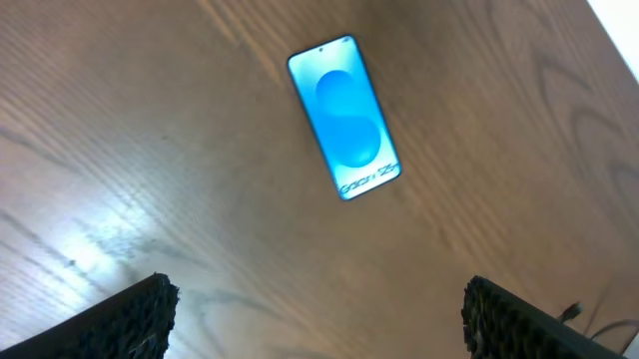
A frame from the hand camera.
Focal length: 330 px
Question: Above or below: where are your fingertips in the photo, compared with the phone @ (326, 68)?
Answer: below

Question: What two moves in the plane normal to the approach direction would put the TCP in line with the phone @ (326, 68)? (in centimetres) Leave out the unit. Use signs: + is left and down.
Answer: -0.5, -3.0

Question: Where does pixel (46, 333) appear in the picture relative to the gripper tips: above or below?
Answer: below

